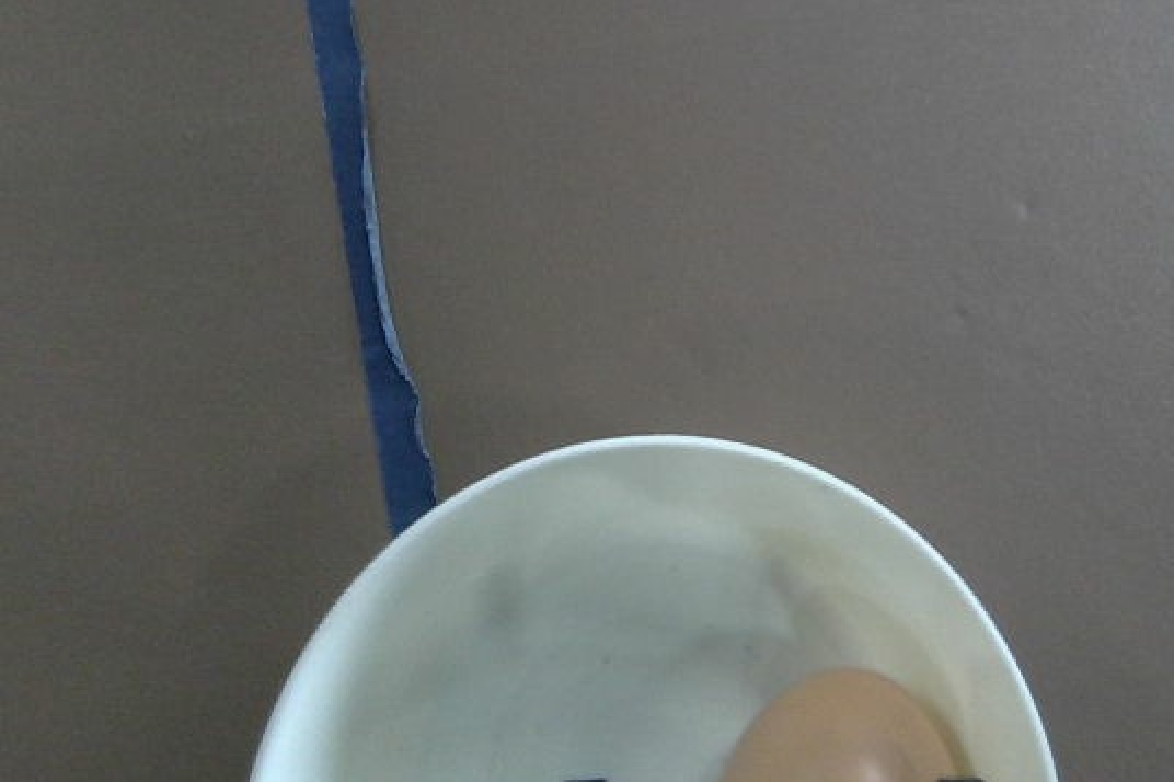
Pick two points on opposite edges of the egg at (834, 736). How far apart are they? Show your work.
Physical size ≈ 3.6 cm
Opposite edges: (743, 736), (940, 736)
Size in the image = 940 − 743 = 197 px
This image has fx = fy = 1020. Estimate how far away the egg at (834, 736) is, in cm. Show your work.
Distance = focal length × physical size / size in the image = 1020 × 3.6 / 197 = 18.6 cm
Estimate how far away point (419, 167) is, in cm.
21.9
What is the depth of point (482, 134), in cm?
22.2
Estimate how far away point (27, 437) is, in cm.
20.0
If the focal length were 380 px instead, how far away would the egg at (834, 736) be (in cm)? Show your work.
Distance = focal length × physical size / size in the image = 380 × 3.6 / 197 = 6.9 cm
